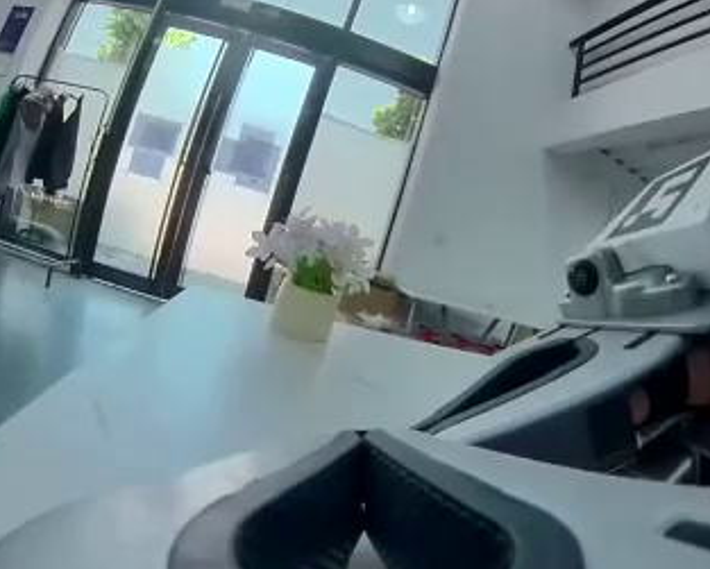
What is the distance between point <665, 162> and point <198, 14>, measured point to point (metres)? Tell me briefly.
About 4.64 metres, straight-line.
Need to know the nearer one: point <509, 12> or point <255, 357>. Tell me briefly.
Point <255, 357> is closer to the camera.
Please report the distance between the lens and point <665, 162>. Use metres. Tell me briefly.
Estimated at 2.56 metres.
Distance from point <509, 12> to point <409, 404> (metres)? Tell me briefly.
About 3.90 metres, straight-line.
How far off is point <448, 119> from whoever took this picture (metres)? Tell me briefly.
2.75 metres, roughly.
Along the viewing direction, how far away is point <198, 14> (metres)? Tell me briefly.
Maybe 2.38 metres.
distance from camera to point <409, 404> (metres)? Tell me briefly.
That's 0.41 metres.
Point <248, 361> — depth (metres)? Tell me briefly.
Roughly 0.40 metres.
